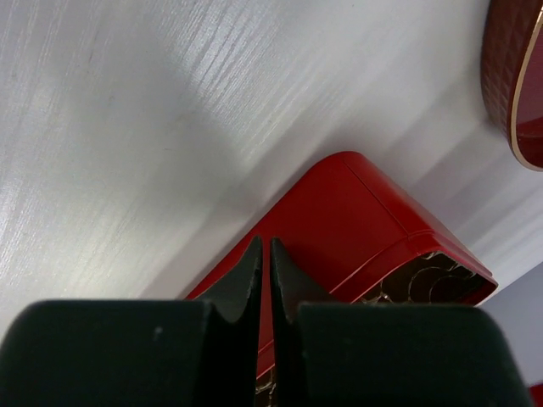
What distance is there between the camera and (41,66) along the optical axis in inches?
3.29

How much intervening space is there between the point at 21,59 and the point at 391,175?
167 millimetres

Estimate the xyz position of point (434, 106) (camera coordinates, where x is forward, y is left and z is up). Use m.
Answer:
(0.160, -0.079, 0.048)

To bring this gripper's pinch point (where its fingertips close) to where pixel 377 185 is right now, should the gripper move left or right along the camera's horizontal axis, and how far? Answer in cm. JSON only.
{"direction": "right", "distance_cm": 4.6}

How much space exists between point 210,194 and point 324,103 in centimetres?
5.9

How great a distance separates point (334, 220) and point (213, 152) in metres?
0.06

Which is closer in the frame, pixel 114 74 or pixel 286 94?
pixel 114 74

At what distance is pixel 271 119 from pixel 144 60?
49 mm

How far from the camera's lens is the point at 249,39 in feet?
0.33

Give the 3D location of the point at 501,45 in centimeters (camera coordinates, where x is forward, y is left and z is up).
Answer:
(13.0, -9.1, 6.3)

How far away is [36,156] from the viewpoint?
9.8 centimetres

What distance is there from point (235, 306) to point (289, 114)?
78 millimetres

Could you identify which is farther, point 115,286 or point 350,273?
point 115,286

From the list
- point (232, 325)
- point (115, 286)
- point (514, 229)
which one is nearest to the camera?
point (232, 325)

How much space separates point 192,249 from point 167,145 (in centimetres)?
6.1

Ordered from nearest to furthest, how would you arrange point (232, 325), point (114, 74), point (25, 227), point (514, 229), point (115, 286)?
point (232, 325)
point (114, 74)
point (25, 227)
point (115, 286)
point (514, 229)

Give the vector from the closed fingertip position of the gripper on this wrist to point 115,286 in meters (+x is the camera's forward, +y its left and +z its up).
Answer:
(0.004, 0.069, -0.019)

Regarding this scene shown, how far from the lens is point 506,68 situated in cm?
13.2

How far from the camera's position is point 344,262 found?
124 millimetres

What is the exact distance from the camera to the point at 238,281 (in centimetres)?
9.5

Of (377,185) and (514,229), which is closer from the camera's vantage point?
(377,185)

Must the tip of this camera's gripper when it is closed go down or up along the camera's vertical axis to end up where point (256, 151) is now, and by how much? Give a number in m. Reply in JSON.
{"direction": "up", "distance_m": 0.040}

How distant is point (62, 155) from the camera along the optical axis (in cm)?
10.1

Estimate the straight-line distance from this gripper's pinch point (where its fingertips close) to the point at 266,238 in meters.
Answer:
0.008

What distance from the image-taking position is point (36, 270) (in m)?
0.13

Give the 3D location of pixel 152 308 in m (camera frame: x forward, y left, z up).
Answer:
(0.034, 0.012, -0.011)

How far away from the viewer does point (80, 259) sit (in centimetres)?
13.3
